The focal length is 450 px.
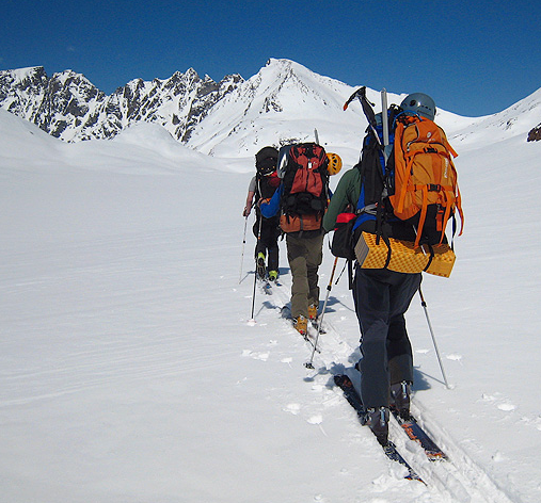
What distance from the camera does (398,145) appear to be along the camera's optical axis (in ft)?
9.65

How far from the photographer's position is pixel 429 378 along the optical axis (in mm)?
4023

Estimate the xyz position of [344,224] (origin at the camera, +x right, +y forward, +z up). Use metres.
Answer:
(0.55, 3.38, 0.20)

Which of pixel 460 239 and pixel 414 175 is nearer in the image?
pixel 414 175

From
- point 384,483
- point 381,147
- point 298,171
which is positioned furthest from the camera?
point 298,171

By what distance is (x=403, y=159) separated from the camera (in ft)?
9.50

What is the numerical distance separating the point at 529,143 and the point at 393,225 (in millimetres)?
27727

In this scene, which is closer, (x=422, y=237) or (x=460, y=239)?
(x=422, y=237)

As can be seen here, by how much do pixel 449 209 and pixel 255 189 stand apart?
168 inches

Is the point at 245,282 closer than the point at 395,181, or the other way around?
the point at 395,181

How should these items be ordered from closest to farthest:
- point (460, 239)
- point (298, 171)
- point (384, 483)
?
point (384, 483) → point (298, 171) → point (460, 239)

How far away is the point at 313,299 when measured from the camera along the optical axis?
5.89m

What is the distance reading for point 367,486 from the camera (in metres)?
2.60

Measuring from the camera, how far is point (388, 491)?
8.38ft

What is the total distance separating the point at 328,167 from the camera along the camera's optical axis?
17.5ft

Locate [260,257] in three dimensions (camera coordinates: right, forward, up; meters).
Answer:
(-0.16, 7.34, -0.10)

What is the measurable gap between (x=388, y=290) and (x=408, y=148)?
99 cm

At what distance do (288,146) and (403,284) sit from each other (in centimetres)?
255

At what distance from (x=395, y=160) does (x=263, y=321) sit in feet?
11.5

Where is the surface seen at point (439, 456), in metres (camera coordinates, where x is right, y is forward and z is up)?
(1.09, 2.87, -1.33)

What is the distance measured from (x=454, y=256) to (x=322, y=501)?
189cm

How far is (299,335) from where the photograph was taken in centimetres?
530

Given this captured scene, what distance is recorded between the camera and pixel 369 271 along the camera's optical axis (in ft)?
10.4
